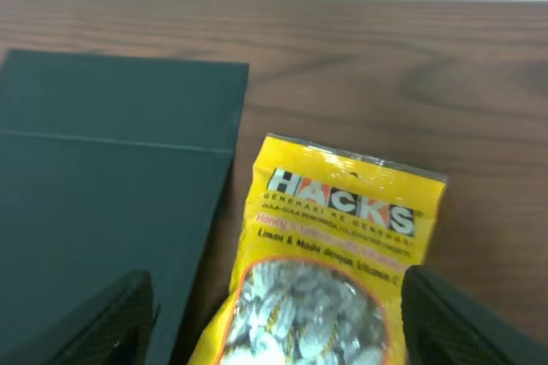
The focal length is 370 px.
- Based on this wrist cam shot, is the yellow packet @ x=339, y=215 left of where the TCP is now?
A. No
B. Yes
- A.
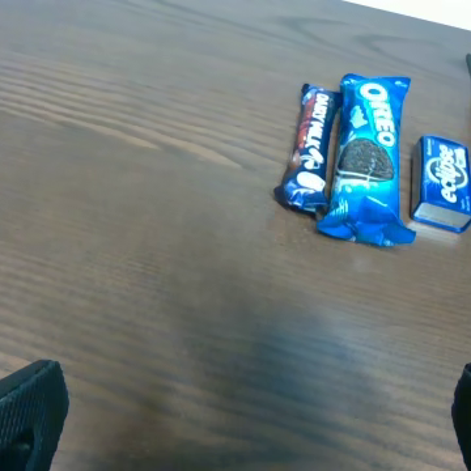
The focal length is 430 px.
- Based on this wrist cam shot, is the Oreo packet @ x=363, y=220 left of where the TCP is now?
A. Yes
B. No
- B.
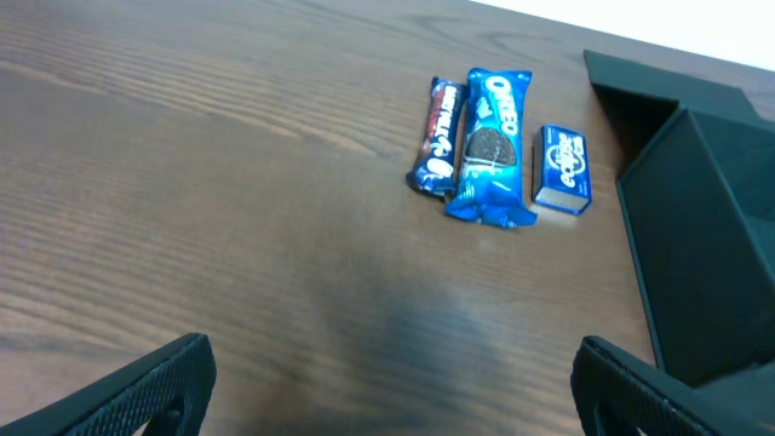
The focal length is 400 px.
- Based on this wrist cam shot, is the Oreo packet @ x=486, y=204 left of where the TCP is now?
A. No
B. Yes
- A.
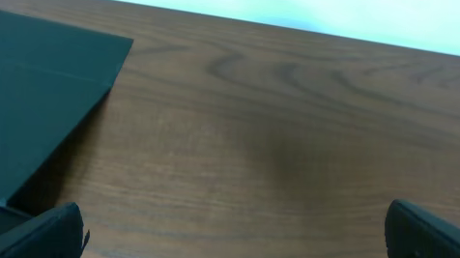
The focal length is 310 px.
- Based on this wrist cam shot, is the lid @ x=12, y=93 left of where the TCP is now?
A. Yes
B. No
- A.
